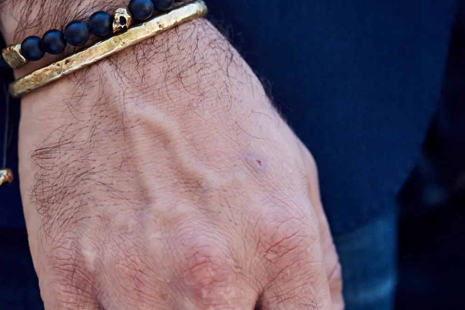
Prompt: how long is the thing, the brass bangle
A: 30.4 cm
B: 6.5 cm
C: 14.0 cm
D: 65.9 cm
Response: B: 6.5 cm

